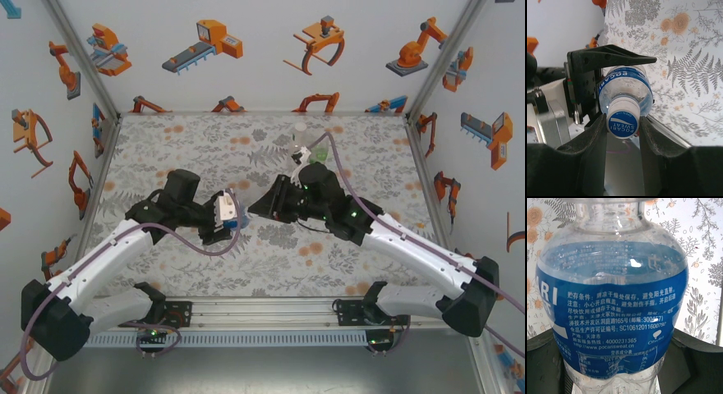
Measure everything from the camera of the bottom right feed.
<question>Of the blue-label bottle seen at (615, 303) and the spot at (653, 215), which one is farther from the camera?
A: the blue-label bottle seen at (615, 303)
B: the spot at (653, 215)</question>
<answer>B</answer>
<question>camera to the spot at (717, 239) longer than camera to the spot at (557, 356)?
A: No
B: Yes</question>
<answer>B</answer>
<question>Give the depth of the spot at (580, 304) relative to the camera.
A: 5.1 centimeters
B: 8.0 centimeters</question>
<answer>A</answer>
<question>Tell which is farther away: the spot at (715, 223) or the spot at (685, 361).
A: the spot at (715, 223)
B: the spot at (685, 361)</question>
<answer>A</answer>
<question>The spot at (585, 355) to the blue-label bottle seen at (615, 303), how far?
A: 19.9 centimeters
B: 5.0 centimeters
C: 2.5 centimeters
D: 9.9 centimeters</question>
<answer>C</answer>
